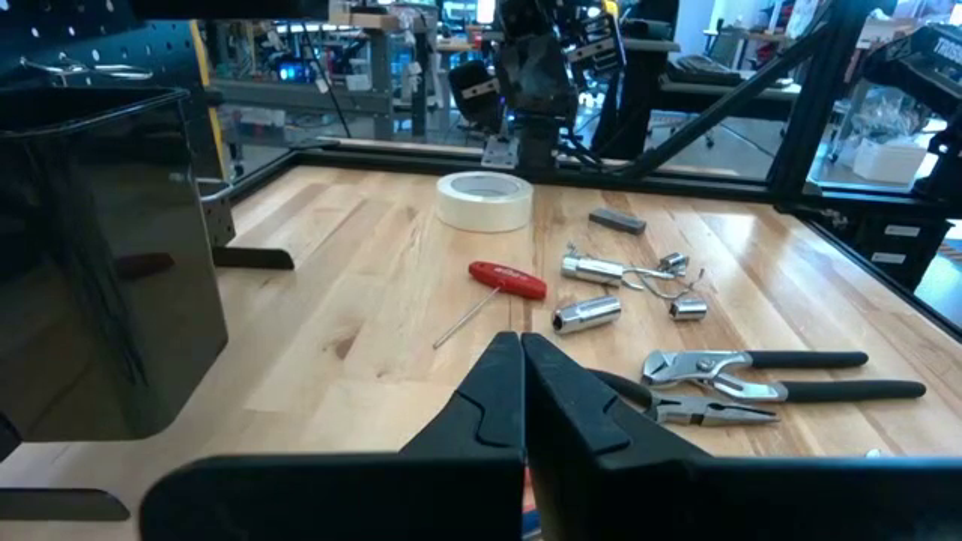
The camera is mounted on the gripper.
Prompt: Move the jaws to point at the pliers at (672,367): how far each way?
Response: Right: 12.0 cm / down: 12.0 cm

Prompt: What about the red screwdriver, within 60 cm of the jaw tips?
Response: Yes

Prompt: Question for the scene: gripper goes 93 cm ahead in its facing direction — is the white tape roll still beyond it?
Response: No

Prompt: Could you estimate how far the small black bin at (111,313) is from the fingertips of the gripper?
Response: Around 16.3 cm

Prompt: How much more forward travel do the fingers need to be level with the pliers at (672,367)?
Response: Around 20.0 cm

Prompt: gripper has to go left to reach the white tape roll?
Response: Yes

